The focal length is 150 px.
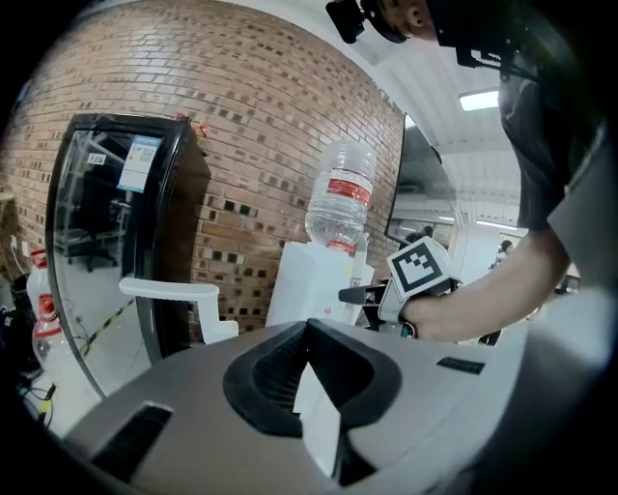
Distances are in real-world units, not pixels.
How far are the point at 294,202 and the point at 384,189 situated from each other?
2.862ft

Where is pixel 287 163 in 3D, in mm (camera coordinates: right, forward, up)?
(-122, 715, 432)

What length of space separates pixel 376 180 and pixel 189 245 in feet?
4.233

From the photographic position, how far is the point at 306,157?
0.759 metres

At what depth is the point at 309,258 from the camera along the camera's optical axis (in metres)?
0.460

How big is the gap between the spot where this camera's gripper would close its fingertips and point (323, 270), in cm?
33.5

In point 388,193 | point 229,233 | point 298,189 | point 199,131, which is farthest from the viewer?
point 388,193

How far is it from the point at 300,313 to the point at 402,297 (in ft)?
1.155

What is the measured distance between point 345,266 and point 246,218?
513 mm

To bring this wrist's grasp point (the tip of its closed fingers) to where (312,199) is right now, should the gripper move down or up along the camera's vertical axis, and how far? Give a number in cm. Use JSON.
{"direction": "up", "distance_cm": 23.6}

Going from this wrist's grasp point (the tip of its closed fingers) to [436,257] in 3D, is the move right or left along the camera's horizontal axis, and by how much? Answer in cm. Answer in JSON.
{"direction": "right", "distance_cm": 15.0}

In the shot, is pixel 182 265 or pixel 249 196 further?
pixel 249 196

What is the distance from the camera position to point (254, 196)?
2.208ft

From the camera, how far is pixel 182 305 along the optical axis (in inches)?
18.35

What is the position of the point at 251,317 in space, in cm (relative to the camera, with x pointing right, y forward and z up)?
(-35.0, 78.6, -43.6)

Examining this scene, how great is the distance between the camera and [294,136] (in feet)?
2.293

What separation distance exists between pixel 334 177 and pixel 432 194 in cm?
82.3

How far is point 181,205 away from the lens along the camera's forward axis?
303 mm

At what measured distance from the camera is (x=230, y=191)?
612mm

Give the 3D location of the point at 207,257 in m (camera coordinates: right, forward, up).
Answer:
(-0.495, 0.615, -0.062)

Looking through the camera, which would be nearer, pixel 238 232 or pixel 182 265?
pixel 182 265

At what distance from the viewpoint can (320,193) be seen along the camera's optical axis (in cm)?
53.8

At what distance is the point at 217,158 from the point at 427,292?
837 millimetres

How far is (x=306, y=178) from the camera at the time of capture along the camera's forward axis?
0.786 metres

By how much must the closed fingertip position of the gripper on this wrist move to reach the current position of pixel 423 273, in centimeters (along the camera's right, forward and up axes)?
(13.2, 4.2, 1.8)

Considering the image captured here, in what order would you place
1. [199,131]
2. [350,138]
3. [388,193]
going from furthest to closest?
[388,193] → [350,138] → [199,131]
